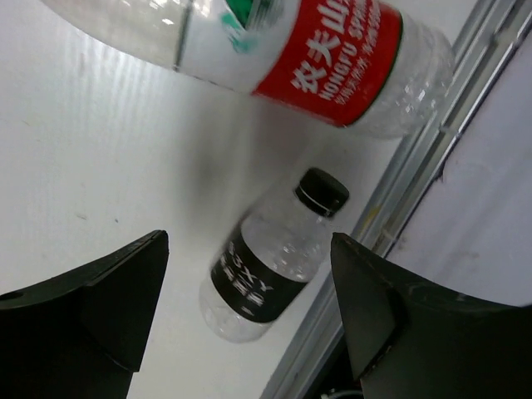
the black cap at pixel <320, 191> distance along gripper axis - 0.052 metres.
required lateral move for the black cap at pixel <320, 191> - Right.
